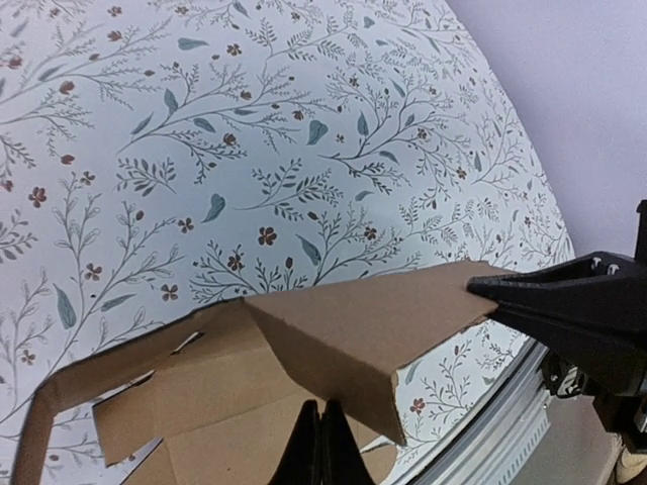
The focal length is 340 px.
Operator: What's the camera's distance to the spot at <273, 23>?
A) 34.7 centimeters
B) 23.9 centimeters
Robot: A) 34.7 centimeters
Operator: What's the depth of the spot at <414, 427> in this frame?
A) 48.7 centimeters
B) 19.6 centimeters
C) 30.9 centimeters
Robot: C) 30.9 centimeters
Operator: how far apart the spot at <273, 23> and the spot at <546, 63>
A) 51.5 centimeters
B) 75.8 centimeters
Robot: A) 51.5 centimeters
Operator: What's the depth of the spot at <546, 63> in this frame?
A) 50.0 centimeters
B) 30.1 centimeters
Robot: A) 50.0 centimeters
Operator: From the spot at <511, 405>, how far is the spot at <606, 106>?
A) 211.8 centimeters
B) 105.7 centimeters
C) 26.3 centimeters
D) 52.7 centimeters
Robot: D) 52.7 centimeters
